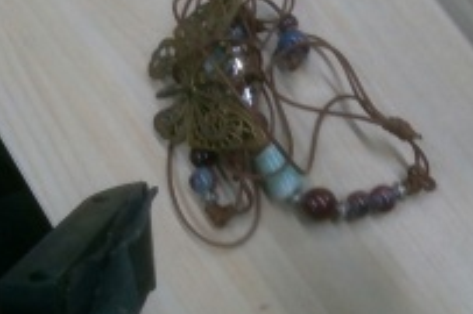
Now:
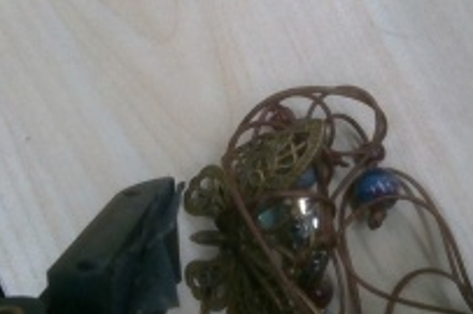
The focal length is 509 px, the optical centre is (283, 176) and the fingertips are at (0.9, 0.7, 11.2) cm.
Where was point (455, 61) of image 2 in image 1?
out of view
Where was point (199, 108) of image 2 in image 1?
[155, 8]
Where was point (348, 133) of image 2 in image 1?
[267, 10]
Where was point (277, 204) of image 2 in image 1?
[214, 48]
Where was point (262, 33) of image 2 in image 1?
out of view
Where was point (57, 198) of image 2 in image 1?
[51, 86]
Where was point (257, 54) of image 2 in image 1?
out of view
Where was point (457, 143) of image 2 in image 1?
[353, 14]
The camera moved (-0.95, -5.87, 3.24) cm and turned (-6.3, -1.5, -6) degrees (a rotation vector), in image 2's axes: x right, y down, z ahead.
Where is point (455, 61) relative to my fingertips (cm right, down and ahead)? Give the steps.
Match in image 1: out of view, so can't triangulate
Depth ≈ 12.5 cm
Right of the camera = (x - centre x) × depth / focal length = (455 - 283) × 12.5 / 509 = 4.2 cm
Down from the camera = (y - centre y) × depth / focal length = (61 - 176) × 12.5 / 509 = -2.8 cm
From the fingertips = (right, down, depth) - fingertips = (4.2, -2.8, 12.5) - (0.9, 0.7, 11.2) = (3.3, -3.5, 1.3) cm
Is that point where the fingertips would close? no
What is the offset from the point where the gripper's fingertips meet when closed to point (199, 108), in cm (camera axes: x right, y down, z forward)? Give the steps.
Match in image 1: (155, 8)
Lens distortion: small
With the camera's turn undone = (155, 8) rotated by (6.3, 1.5, 6) degrees = (186, -68)
Disparity in y = -68 - 108 = -176 px
Pixels from centre = -68 - 176 = -244 px
Depth = (focal length × move down - pixels from centre × move ahead) / disparity = (509 × (-5.87) - (-244) × 3.24) / (-176) = (-2987.83 - (-790.56)) / (-176) = -2197.27 / (-176) = 12.5 cm
Right of the camera = (x - centre x) × depth / focal length = (199 - 283) × 12.5 / 509 = -2.1 cm
Down from the camera = (y - centre y) × depth / focal length = (108 - 176) × 12.5 / 509 = -1.7 cm
From the fingertips = (right, down, depth) - fingertips = (-2.1, -1.7, 12.5) - (0.9, 0.7, 11.2) = (-3.0, -2.4, 1.3) cm
Is that point where the fingertips would close? no
